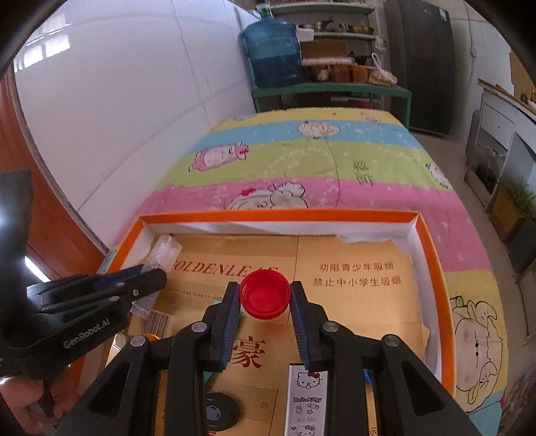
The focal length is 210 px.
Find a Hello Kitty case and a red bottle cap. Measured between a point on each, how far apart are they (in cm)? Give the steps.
Hello Kitty case: at (307, 399), depth ≈ 9.2 cm
Red bottle cap: at (264, 294), depth ≈ 11.9 cm
Gap in the image plane ≈ 6.7 cm
Depth gap = 11.9 - 9.2 = 2.7 cm
Distance = √(gap in the image plane² + depth gap²) = √(6.7² + 2.7²) = 7.2 cm
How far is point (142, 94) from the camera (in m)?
0.276
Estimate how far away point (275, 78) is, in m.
0.817
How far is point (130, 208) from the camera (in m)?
0.299
